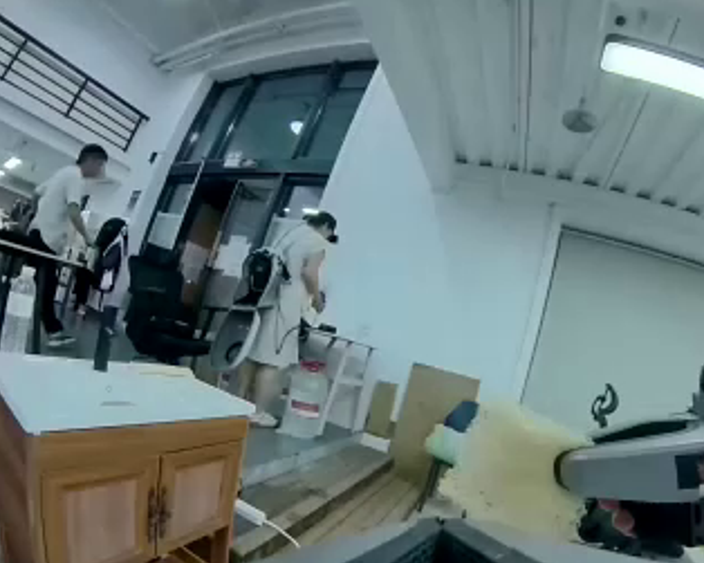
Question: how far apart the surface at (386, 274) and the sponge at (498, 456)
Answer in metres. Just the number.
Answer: 3.048

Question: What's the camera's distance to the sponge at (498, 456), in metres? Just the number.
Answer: 0.170

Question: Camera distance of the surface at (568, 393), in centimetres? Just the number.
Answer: 229.8

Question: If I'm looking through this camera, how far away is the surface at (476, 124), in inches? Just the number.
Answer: 99.9

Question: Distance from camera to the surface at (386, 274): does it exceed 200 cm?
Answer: yes

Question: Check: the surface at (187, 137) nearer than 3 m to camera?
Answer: no

